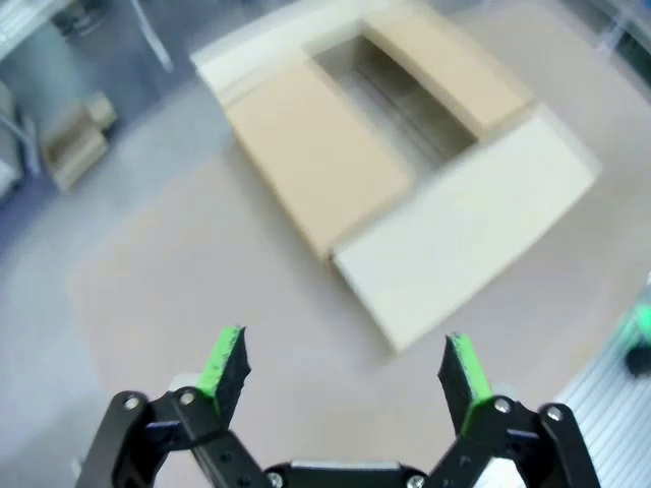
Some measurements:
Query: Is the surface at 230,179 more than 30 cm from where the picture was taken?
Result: Yes.
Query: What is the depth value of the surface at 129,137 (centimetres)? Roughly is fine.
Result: About 161 cm.
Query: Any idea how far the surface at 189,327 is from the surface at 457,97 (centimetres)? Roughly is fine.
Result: It's about 47 cm.
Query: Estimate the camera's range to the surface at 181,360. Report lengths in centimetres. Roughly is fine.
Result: That's 46 cm.
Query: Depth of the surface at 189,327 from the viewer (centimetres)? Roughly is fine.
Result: That's 48 cm.
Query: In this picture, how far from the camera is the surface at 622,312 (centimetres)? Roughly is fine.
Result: 44 cm from the camera.
